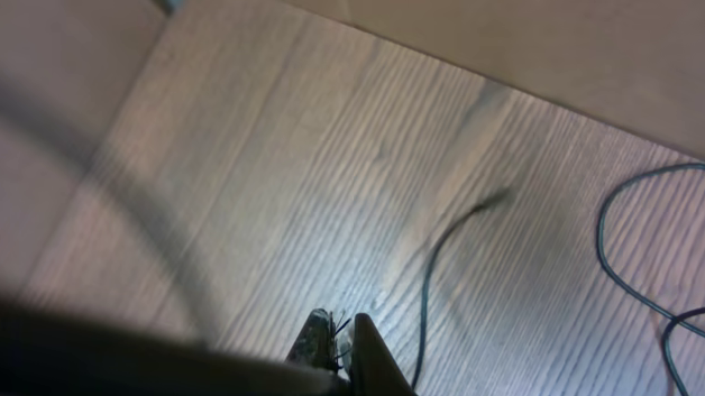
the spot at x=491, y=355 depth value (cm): 33.5
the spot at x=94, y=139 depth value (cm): 42.7
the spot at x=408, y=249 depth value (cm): 36.0
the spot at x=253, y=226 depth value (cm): 39.1
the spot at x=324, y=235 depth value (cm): 37.6
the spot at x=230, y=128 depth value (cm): 41.0
